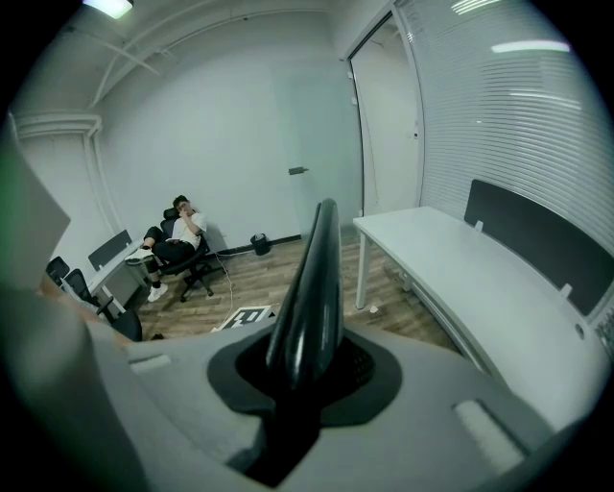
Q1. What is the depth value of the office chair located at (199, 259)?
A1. 1.35 meters

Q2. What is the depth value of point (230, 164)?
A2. 1.51 meters

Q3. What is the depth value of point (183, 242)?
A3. 1.28 meters

